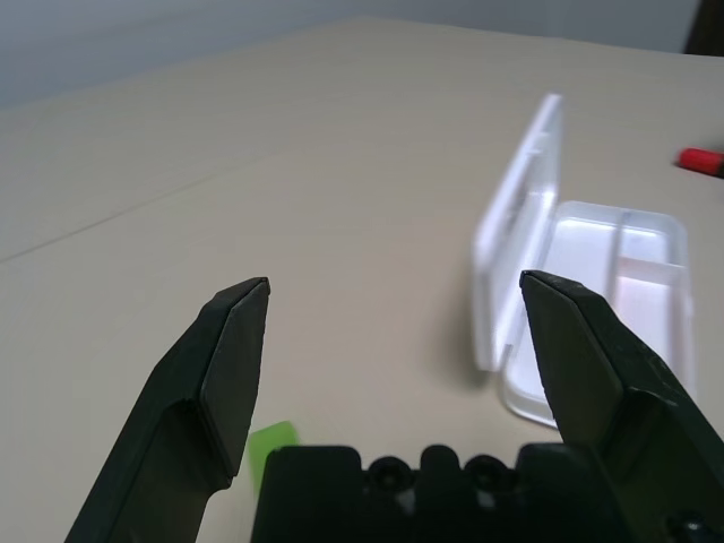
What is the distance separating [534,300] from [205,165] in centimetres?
43.6

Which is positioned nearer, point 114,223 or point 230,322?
point 230,322

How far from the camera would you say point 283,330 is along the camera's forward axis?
282 mm

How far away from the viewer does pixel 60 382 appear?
0.859 feet

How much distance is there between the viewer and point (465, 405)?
0.23 m

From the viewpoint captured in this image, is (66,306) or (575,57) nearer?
(66,306)

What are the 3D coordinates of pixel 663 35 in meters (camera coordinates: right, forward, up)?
(0.694, 1.028, 0.538)

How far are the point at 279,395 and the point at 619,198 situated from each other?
0.32m

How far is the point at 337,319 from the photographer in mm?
287

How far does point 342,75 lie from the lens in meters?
0.69

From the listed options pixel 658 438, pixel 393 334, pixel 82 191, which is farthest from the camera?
pixel 82 191

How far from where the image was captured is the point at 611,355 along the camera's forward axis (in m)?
0.08

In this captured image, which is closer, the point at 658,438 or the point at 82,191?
the point at 658,438

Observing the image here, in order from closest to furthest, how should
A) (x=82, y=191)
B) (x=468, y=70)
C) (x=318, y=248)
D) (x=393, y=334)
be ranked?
(x=393, y=334) < (x=318, y=248) < (x=82, y=191) < (x=468, y=70)

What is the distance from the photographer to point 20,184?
474mm

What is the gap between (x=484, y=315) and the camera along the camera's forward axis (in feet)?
0.67

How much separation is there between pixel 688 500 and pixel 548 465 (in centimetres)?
2.5

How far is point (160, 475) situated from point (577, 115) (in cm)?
55.8

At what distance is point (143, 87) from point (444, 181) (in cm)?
58.0

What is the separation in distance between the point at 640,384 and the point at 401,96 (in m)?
0.57

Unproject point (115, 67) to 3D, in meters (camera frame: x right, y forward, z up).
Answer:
(-0.423, 0.770, 0.349)

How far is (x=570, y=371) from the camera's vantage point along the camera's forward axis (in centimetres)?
9.5

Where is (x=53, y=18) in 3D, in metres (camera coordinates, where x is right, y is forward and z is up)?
(-0.478, 0.696, 0.390)
